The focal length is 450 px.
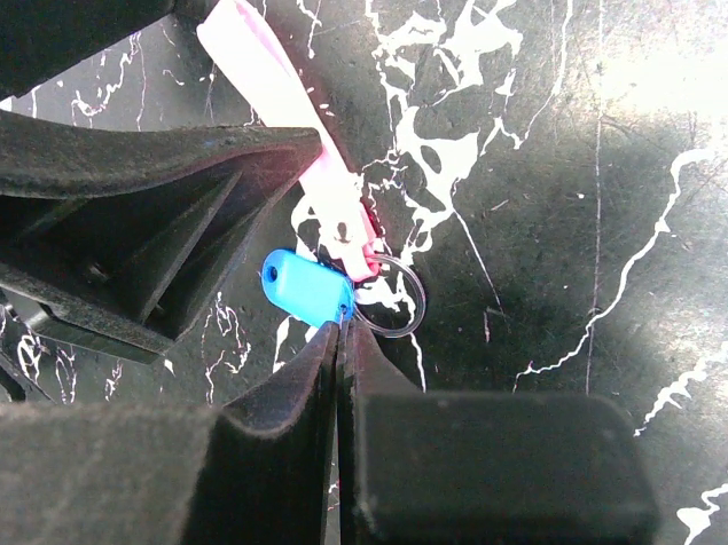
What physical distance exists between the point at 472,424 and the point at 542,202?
0.106 metres

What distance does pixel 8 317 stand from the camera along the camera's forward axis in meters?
0.311

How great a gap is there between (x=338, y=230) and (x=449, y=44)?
0.219ft

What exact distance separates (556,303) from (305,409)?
0.086 metres

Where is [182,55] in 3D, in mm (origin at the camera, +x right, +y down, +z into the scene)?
(-73, -87, 180)

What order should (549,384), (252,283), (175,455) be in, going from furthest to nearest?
(252,283) → (549,384) → (175,455)

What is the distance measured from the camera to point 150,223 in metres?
0.113

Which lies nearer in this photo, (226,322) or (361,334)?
(361,334)

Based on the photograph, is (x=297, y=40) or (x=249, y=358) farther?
(x=249, y=358)

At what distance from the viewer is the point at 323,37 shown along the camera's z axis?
0.487 ft

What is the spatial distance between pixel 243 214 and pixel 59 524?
12.0 cm

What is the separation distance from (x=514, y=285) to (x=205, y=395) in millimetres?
158

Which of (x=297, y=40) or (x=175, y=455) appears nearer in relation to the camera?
(x=175, y=455)

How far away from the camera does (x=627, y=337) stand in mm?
122

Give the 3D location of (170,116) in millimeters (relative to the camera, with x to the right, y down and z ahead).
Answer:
(-82, -66, 191)

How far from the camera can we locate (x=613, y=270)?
0.395 feet

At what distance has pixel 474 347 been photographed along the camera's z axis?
0.145 metres

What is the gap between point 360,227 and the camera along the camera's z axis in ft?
0.490

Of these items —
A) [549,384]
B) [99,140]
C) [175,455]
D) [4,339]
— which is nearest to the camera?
[175,455]

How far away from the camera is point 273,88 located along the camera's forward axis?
5.97 inches

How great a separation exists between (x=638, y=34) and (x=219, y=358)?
19.3 cm

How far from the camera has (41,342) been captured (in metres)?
0.294

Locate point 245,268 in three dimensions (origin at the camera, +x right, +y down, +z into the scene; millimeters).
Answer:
(-49, -2, 187)
